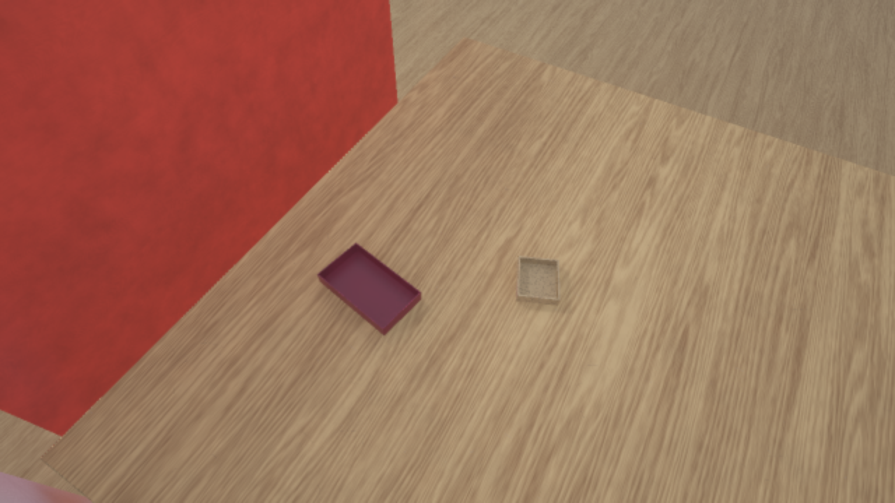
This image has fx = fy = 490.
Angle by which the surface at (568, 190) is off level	0°
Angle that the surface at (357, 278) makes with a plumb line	90°
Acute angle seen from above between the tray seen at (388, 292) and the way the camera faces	51°
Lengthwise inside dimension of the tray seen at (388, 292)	6.4 inches
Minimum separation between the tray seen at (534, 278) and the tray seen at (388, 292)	6.7 inches
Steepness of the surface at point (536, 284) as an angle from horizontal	0°
